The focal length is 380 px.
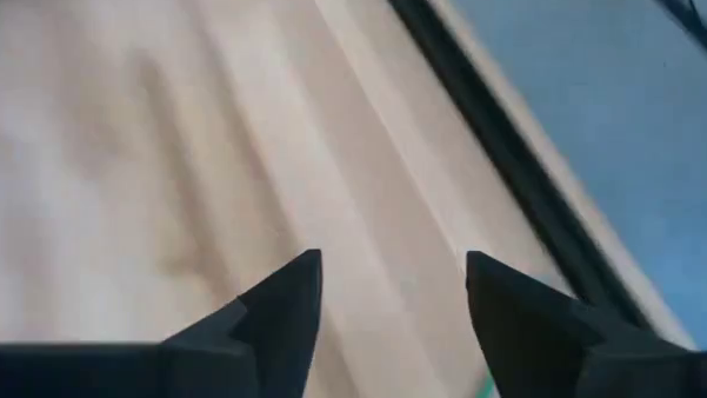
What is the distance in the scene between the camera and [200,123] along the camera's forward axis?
0.29 m

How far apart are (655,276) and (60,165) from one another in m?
0.42

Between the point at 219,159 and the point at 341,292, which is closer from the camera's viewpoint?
the point at 341,292

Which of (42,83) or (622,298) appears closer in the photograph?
(622,298)

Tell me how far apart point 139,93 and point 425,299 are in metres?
0.27

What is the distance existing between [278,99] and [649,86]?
0.28 m

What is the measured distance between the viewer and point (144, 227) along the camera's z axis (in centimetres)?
26.7

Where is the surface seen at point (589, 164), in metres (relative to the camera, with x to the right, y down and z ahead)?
(0.162, -0.024, 0.258)

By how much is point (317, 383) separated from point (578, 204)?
0.20m

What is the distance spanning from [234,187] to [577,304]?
0.783 ft

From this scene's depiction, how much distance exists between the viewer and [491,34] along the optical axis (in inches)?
11.81

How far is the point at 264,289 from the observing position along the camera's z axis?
0.258 ft

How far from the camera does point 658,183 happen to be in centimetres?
25.4

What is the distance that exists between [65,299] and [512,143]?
0.32 m

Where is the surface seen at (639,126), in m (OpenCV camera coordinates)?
(0.205, -0.052, 0.269)

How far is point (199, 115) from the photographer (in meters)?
0.30

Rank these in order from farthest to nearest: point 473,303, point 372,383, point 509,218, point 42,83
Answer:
point 42,83 → point 509,218 → point 372,383 → point 473,303

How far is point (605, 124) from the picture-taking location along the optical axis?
0.27 meters

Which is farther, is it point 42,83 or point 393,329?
point 42,83

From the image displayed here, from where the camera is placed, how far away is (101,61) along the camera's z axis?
321 millimetres

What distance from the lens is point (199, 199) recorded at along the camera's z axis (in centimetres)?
27.2

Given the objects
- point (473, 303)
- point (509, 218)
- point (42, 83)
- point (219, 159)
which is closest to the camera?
point (473, 303)

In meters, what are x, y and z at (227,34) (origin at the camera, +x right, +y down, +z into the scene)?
(-0.105, -0.137, 0.322)
